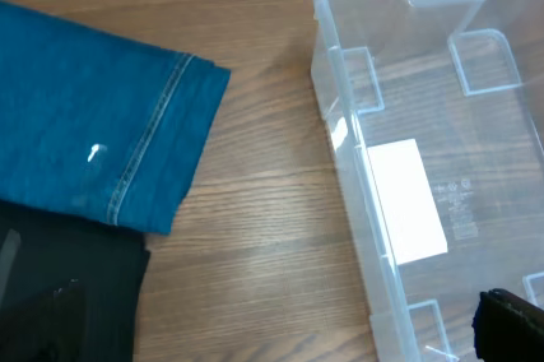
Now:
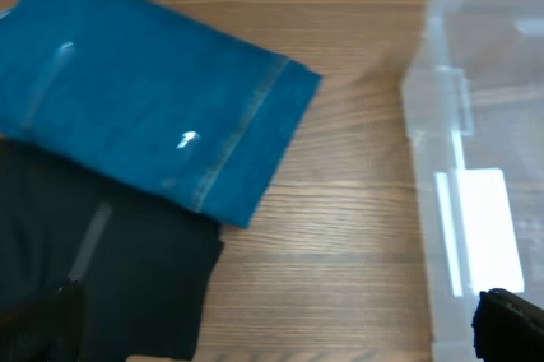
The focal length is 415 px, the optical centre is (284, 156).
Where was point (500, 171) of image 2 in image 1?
[413, 141]
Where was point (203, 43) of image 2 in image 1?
[99, 51]
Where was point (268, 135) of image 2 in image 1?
[179, 137]
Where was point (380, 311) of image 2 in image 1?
[316, 294]
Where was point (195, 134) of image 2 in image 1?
[100, 146]
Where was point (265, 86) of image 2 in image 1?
[170, 86]
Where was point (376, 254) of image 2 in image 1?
[306, 239]
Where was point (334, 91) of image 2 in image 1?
[245, 83]
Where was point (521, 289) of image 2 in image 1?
[446, 250]
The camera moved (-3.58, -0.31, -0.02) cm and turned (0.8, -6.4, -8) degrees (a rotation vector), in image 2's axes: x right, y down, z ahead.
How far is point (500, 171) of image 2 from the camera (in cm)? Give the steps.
In image 1: (413, 141)
Lens distortion: small
With the camera's turn undone = (413, 141) rotated by (-0.8, 6.4, 8) degrees = (466, 168)
Disparity in x = 466 - 500 = -34 px
Pixels from centre = 466 - 284 = 182 px
Depth = (focal length × move right - pixels from centre × move ahead) / disparity = (415 × (-3.58) - 182 × (-0.02)) / (-34) = (-1485.7 - (-3.64)) / (-34) = -1482.06 / (-34) = 43.6 cm
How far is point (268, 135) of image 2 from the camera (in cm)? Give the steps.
In image 1: (179, 137)
Lens distortion: small
With the camera's turn undone = (179, 137) rotated by (-0.8, 6.4, 8) degrees = (230, 132)
Disparity in x = 230 - 268 = -38 px
Pixels from centre = 230 - 284 = -54 px
Depth = (focal length × move right - pixels from centre × move ahead) / disparity = (415 × (-3.58) - (-54) × (-0.02)) / (-38) = (-1485.7 - 1.08) / (-38) = -1486.78 / (-38) = 39.1 cm
